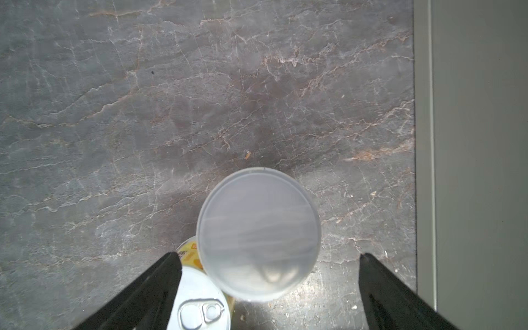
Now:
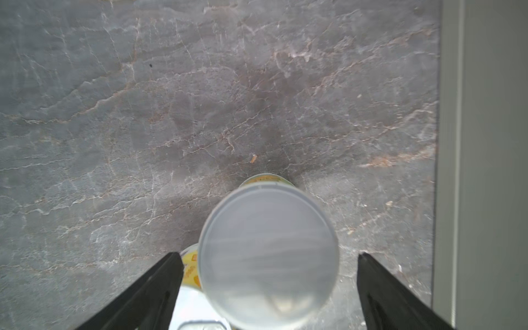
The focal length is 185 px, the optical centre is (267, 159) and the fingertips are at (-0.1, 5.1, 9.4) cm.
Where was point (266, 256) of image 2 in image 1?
[256, 232]
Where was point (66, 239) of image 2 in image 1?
[73, 234]
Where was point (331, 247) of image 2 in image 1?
[313, 223]
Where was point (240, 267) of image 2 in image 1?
[234, 241]
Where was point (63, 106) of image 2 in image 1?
[72, 110]
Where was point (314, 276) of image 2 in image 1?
[299, 248]
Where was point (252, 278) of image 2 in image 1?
[244, 252]
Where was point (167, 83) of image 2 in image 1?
[168, 88]
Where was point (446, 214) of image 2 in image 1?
[425, 202]
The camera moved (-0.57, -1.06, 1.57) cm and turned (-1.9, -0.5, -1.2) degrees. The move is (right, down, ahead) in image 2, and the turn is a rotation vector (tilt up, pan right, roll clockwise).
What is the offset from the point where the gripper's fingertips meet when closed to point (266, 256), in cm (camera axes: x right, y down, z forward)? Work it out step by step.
In image 1: (256, 232)
Lens distortion: small
With the camera's turn undone = (256, 232) rotated by (1.9, 0.5, 1.2) degrees = (256, 225)
Disparity in y = 225 - 256 = -31 px
Pixels from centre = 225 - 159 = 66 px
Depth = (focal length * move down - pixels from centre * move ahead) / disparity = (185 * (-1.06) - 66 * 1.57) / (-31) = (-196.1 - 103.62) / (-31) = -299.72 / (-31) = 9.7 cm
Right of the camera: about -0.1 cm
Down from the camera: about 4.8 cm
From the fingertips = (right, down, depth) - fingertips = (-0.1, 4.8, 9.7) - (-0.1, 5.1, 9.4) = (0.0, -0.3, 0.3) cm
Would closing now pinch that exact spot? yes
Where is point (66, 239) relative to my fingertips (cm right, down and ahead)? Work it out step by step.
In image 1: (73, 234)
Lens distortion: small
With the camera's turn undone = (73, 234) rotated by (1.9, 0.5, 1.2) degrees = (77, 222)
Disparity in y = 222 - 239 = -17 px
Pixels from centre = 222 - 159 = 63 px
Depth = (focal length * move down - pixels from centre * move ahead) / disparity = (185 * (-1.06) - 63 * 1.57) / (-17) = (-196.1 - 98.91) / (-17) = -295.01 / (-17) = 17.4 cm
Right of the camera: about -18.9 cm
Down from the camera: about 7.1 cm
From the fingertips = (right, down, depth) - fingertips = (-18.9, 7.1, 17.4) - (-0.1, 5.1, 9.4) = (-18.8, 2.0, 8.0) cm
Would closing now pinch that exact spot? no
